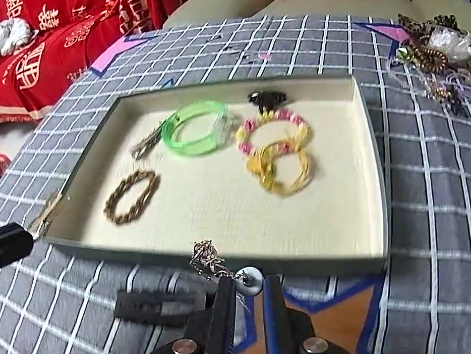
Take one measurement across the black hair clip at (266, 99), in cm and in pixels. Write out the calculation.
True span ≈ 3.9 cm
Endpoints: (253, 103), (287, 95)
Span in the image = sqrt((287 - 253)^2 + (103 - 95)^2) = 35 px
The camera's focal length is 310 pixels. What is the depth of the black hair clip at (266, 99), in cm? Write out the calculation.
Distance from the camera = focal length * true span / span in the image = 310 * 3.9 / 35 = 34.5 cm
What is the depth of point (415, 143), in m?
0.273
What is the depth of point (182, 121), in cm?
34.4
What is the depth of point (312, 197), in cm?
25.6
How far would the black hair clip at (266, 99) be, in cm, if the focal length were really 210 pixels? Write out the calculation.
Distance from the camera = focal length * true span / span in the image = 210 * 3.9 / 35 = 23.4 cm
